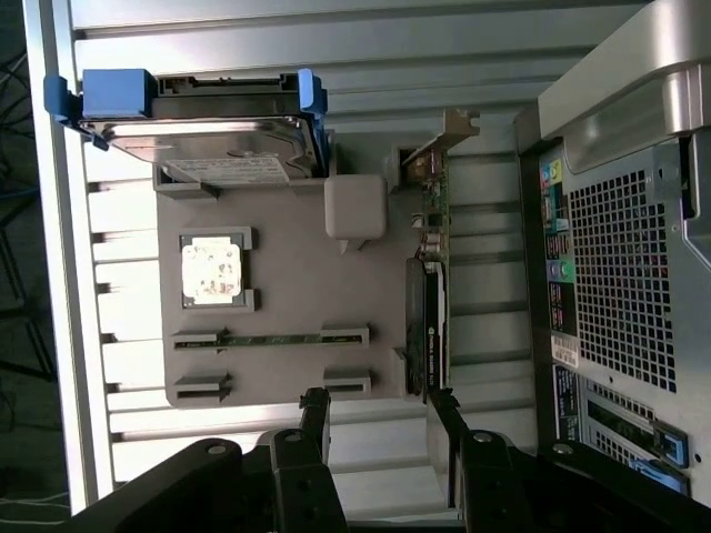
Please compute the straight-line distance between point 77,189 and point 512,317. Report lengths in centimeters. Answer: 36.1 cm
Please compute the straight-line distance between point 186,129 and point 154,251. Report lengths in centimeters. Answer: 17.7 cm
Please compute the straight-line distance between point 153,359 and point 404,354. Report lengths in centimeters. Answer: 19.9 cm
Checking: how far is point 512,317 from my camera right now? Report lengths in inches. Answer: 13.7 in
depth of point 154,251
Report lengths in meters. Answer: 0.345 m
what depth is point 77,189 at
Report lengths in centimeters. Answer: 34.3 cm
